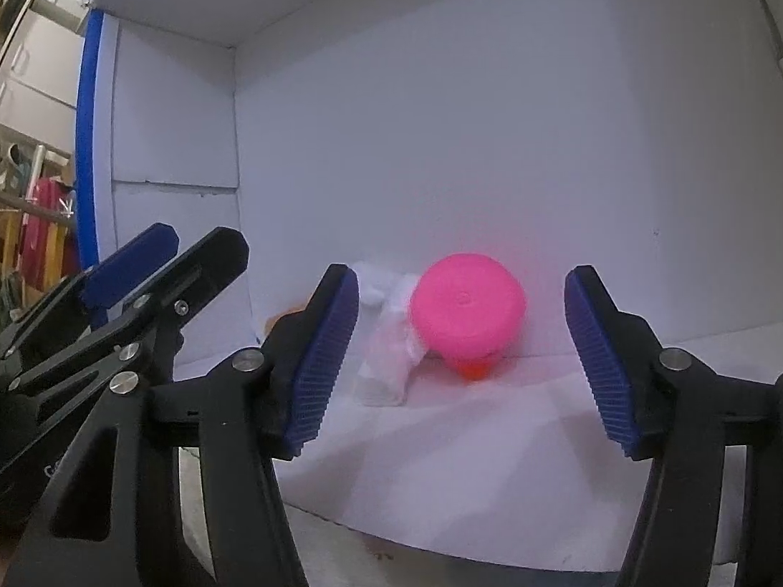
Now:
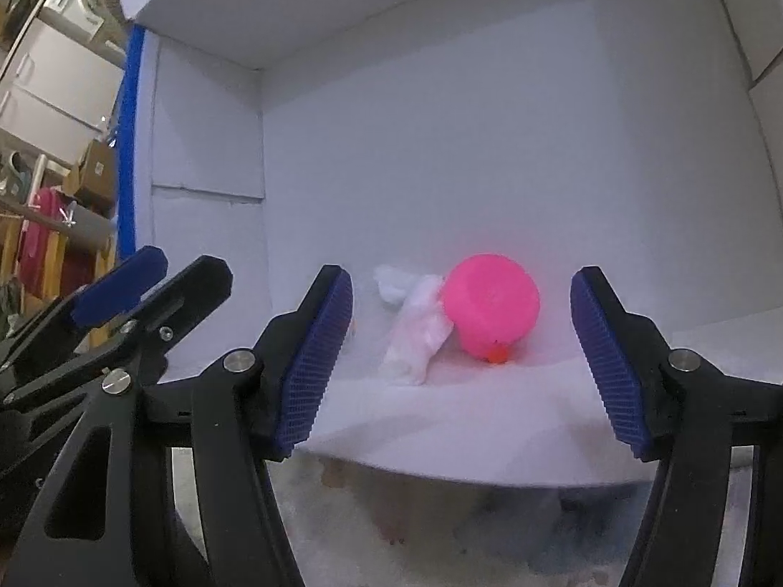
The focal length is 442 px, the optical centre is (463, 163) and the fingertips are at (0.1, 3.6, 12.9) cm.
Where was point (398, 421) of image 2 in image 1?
[376, 447]
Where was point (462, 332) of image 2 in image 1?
[441, 344]
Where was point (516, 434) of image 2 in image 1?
[505, 463]
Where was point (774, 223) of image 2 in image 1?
out of view
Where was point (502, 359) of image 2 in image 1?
[486, 376]
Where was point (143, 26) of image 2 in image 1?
[100, 9]
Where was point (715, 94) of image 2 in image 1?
[739, 66]
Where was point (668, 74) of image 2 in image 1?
[686, 41]
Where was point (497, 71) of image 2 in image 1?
[486, 40]
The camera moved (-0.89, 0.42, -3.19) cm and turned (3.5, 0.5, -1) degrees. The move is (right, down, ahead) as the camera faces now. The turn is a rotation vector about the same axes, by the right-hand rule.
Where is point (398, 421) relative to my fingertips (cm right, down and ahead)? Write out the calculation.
Match in image 1: (376, 447)
Lens distortion: too large to triangulate
Depth by eye ≈ 14.0 cm
Right of the camera ≈ -2.3 cm
Down from the camera ≈ 9.4 cm
Offset = (right, down, depth) − fingertips = (-2.3, 9.4, 14.0) − (0.1, 3.6, 12.9) = (-2.4, 5.8, 1.1) cm
Is that point where the fingertips would close? no
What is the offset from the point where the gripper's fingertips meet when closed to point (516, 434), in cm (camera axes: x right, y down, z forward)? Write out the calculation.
Match in image 1: (505, 463)
Lens distortion: too large to triangulate
Depth by eye ≈ 11.7 cm
Right of the camera ≈ 1.7 cm
Down from the camera ≈ 8.4 cm
Offset = (right, down, depth) − fingertips = (1.7, 8.4, 11.7) − (0.1, 3.6, 12.9) = (1.6, 4.8, -1.2) cm
Is that point where the fingertips would close? no
